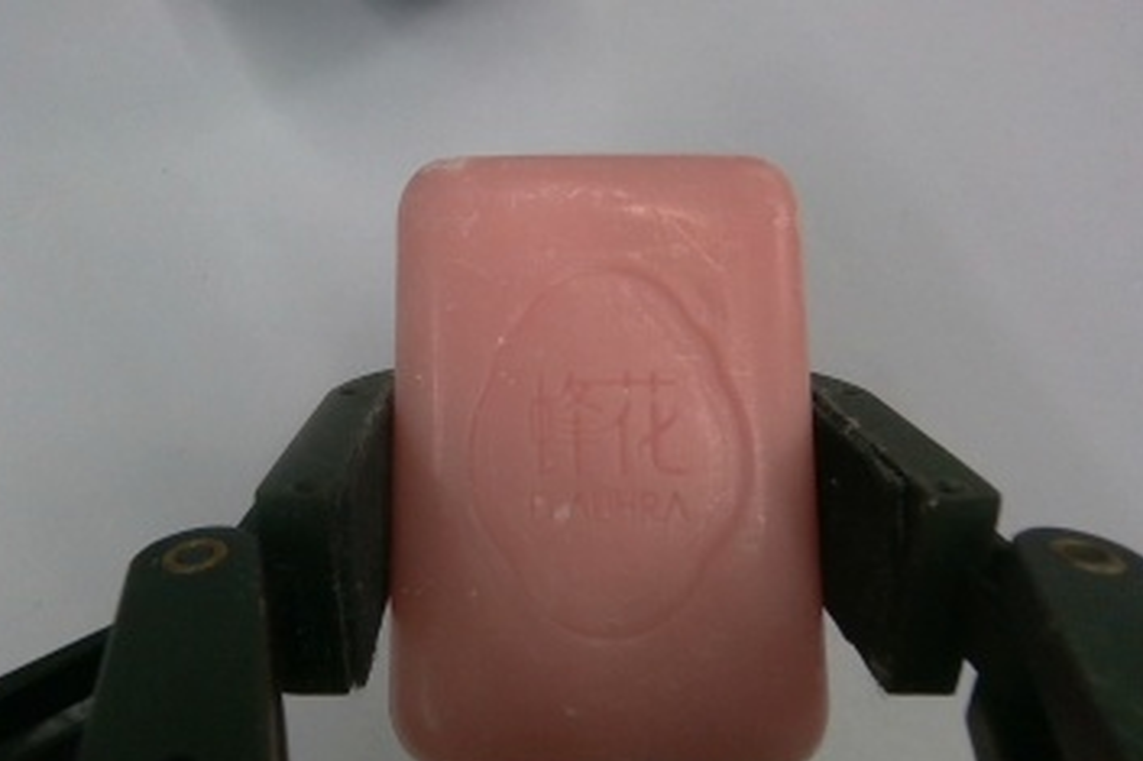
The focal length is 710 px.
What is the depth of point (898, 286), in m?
0.177
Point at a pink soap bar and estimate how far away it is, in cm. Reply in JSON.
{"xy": [607, 561], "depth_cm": 8.0}
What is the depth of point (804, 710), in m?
0.080
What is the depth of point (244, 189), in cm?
17.0
